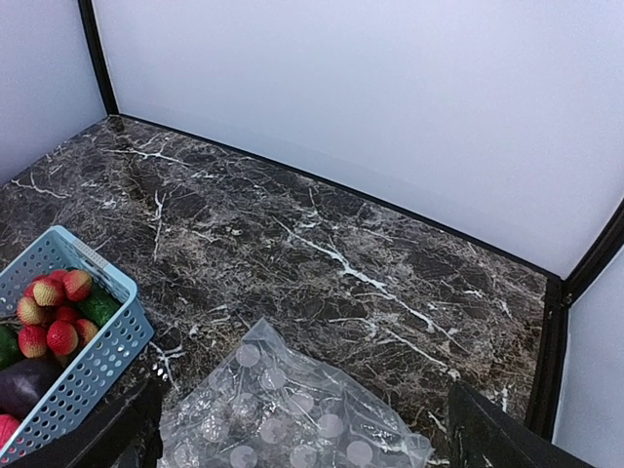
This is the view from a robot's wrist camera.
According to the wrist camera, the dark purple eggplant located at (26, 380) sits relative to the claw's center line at 0.14 metres down.
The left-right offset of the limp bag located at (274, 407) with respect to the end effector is 0.03 metres to the left.
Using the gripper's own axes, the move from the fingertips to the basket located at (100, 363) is 0.21 metres to the left, 0.15 metres down and 0.13 metres forward.
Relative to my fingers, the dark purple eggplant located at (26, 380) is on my left.
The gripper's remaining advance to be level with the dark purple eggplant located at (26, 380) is 0.08 metres.
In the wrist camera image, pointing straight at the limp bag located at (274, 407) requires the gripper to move down.
